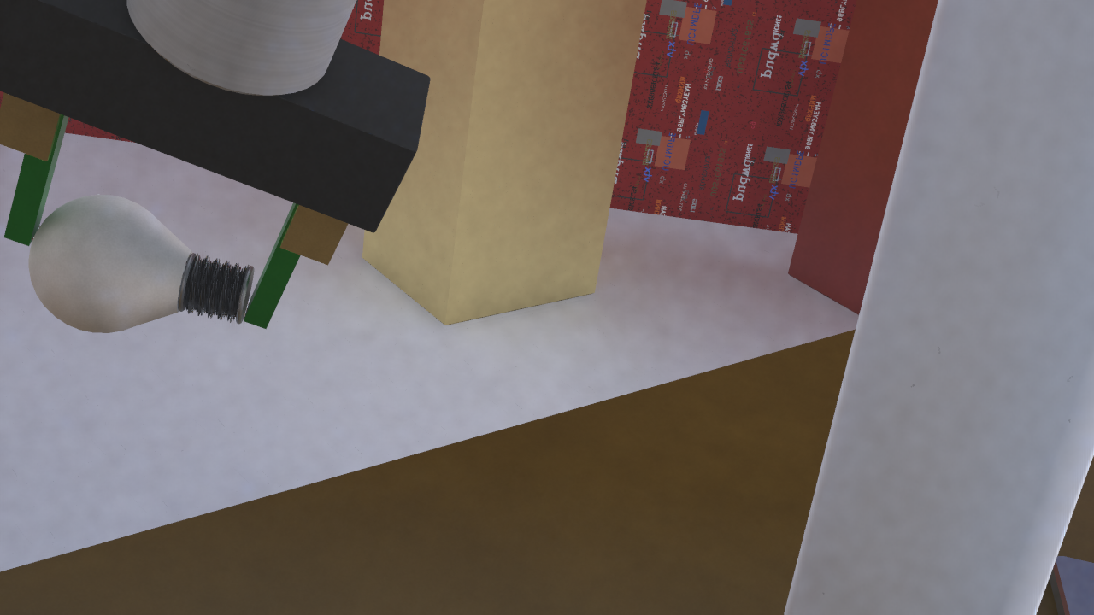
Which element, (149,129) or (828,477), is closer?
(828,477)

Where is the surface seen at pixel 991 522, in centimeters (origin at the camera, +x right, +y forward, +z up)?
(11.5, 32.8, -5.5)

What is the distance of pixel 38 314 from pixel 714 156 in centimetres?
154.6

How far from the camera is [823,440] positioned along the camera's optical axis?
3.057 ft

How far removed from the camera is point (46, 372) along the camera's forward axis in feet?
6.82

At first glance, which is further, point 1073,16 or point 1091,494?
point 1091,494

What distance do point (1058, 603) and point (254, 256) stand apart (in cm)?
201.4

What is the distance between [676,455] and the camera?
0.89 metres

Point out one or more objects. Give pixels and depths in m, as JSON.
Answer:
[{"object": "bulb", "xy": [126, 269], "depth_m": 0.500}]

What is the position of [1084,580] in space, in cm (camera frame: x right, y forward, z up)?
(33.8, 80.1, -17.2)

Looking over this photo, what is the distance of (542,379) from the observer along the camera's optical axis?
2287mm

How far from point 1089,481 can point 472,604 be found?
492 mm

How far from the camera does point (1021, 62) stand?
0.932ft

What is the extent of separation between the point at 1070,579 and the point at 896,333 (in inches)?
21.89

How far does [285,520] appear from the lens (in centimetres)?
75.9

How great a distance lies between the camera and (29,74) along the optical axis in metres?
0.43

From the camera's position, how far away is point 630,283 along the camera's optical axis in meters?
2.70

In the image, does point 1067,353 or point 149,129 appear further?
point 149,129
